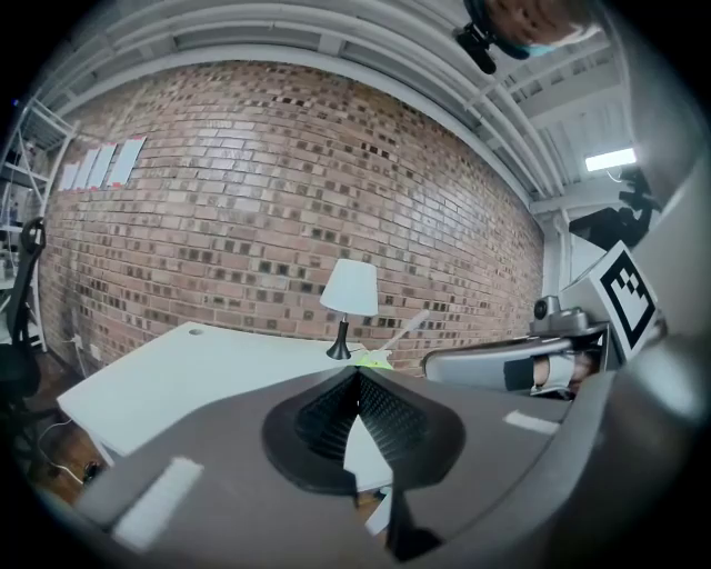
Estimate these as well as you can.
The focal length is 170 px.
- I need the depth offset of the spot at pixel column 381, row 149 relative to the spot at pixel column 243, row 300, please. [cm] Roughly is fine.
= 16
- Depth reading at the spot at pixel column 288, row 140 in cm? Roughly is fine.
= 62
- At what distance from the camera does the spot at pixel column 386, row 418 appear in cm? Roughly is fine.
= 7
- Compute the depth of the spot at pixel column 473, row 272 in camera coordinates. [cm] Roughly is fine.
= 107
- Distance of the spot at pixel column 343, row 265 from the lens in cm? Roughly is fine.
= 55
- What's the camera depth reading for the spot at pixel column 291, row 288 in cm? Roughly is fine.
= 68
